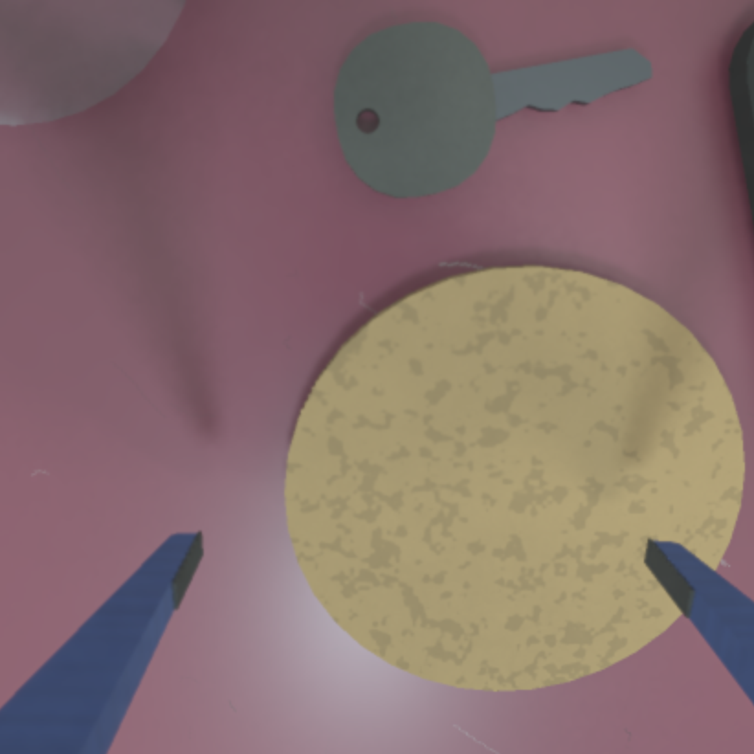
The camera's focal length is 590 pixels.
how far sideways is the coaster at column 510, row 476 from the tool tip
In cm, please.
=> 1.8 cm to the right
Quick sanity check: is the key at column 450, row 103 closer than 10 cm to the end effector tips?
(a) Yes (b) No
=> a
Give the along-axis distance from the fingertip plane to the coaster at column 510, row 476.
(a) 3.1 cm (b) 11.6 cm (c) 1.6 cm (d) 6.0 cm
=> c
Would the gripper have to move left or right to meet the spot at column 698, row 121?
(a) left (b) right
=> b
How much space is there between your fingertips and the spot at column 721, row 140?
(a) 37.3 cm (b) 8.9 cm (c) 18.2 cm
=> b
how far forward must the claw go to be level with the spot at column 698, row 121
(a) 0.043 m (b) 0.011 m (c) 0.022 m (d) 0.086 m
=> c
